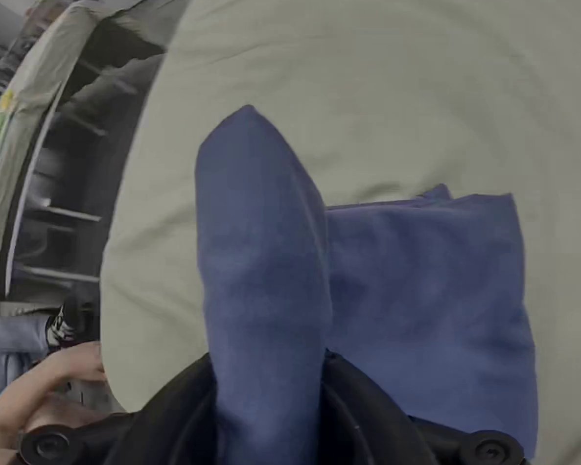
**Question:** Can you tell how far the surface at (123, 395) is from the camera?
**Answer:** Approximately 25.9 centimeters.

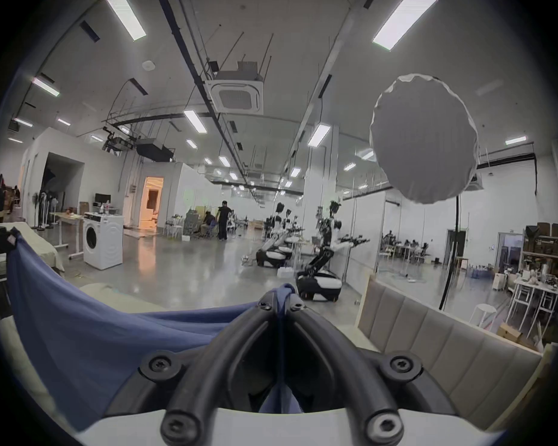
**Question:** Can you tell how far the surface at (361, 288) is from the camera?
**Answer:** Approximately 263.8 centimeters.

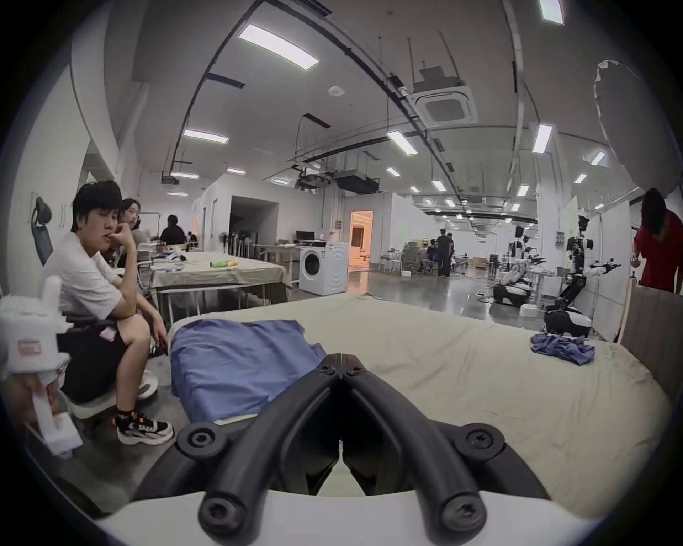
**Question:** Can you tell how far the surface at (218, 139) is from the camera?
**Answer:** Approximately 374.7 centimeters.

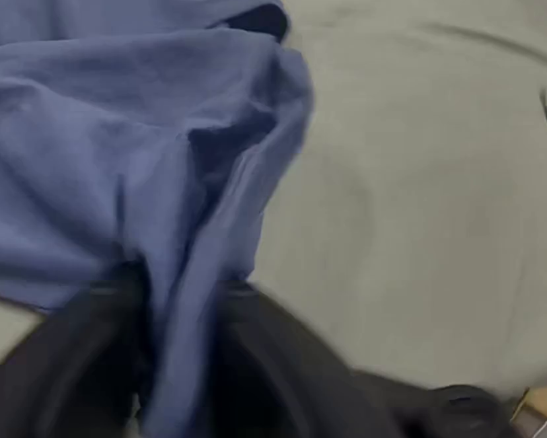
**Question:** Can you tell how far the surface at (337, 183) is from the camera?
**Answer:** Approximately 19.4 centimeters.

